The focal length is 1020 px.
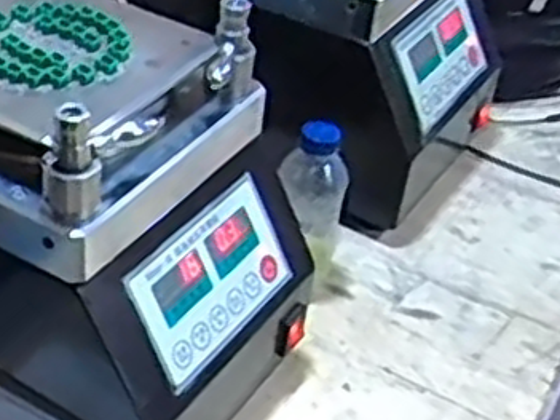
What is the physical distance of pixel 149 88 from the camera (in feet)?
2.20

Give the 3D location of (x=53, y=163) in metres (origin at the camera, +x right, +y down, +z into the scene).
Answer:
(-0.129, -0.026, 0.571)

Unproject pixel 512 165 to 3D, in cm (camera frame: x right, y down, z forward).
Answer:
(24.8, -4.7, 113.7)

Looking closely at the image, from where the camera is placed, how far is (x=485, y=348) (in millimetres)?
901

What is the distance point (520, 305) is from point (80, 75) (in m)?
0.50

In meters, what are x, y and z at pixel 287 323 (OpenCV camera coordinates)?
(0.006, 0.087, 0.787)

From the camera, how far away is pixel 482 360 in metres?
0.89

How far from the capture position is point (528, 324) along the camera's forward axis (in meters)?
0.94

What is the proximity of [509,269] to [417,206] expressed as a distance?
0.359 ft

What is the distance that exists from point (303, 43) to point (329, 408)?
30.9 centimetres

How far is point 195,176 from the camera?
781 mm

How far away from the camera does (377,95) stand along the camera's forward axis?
0.91 meters

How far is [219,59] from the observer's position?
2.278 feet

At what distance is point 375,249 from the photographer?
3.244ft

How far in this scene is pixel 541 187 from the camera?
1.10m
